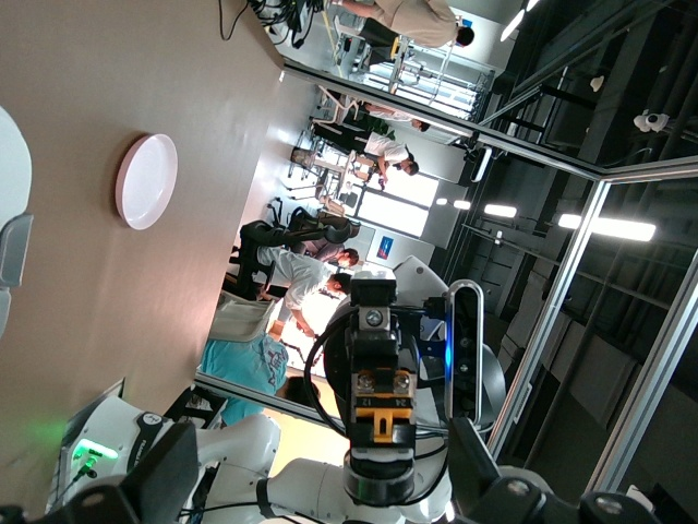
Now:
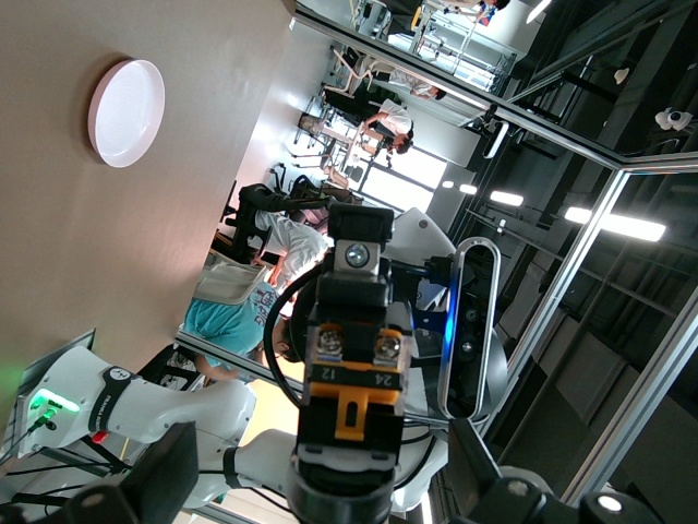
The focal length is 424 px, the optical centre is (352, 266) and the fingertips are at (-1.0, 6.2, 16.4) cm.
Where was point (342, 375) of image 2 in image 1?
[375, 402]
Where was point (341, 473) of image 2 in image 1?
[380, 463]
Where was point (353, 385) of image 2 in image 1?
[383, 408]
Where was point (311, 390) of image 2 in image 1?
[356, 413]
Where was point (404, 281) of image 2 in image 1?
[408, 320]
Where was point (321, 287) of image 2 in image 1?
[353, 345]
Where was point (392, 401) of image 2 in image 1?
[407, 415]
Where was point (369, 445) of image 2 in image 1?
[395, 445]
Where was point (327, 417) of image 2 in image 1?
[368, 429]
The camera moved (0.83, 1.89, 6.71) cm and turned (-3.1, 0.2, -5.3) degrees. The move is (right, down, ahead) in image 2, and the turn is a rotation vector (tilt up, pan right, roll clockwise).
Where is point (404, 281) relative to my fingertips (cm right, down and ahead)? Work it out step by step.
In image 1: (408, 320)
Lens distortion: small
With the camera's turn undone = (408, 320) rotated by (3.1, -0.2, 5.3) degrees = (402, 302)
Parallax in y = 302 − 281 = 21 px
Pixels from centre = 302 − 266 = 36 px
Depth = (focal length × move down − pixels from centre × move ahead) / parallax = (424 × 1.89 − 36 × 6.71) / 21 = (801.36 − 241.56) / 21 = 559.8 / 21 = 26.7 cm
Right of the camera = (x − centre x) × depth / focal length = (404 − 352) × 26.7 / 424 = 3.3 cm
Down from the camera = (y − centre y) × depth / focal length = (281 − 266) × 26.7 / 424 = 0.9 cm
Offset = (right, down, depth) − fingertips = (3.3, 0.9, 26.7) − (-1.0, 6.2, 16.4) = (4.3, -5.3, 10.3) cm
Between the fingers? no
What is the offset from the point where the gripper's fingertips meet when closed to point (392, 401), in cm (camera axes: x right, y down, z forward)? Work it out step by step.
In image 1: (407, 415)
Lens distortion: small
With the camera's turn undone = (407, 415) rotated by (3.1, -0.2, 5.3) degrees = (392, 394)
Parallax in y = 394 − 401 = -7 px, too small to triangulate
Depth ≈ 16.5 cm
Right of the camera = (x − centre x) × depth / focal length = (392 − 352) × 16.5 / 424 = 1.6 cm
Down from the camera = (y − centre y) × depth / focal length = (401 − 266) × 16.5 / 424 = 5.3 cm
Offset = (right, down, depth) − fingertips = (1.6, 5.3, 16.5) − (-1.0, 6.2, 16.4) = (2.6, -0.9, 0.1) cm
Between the fingers? maybe
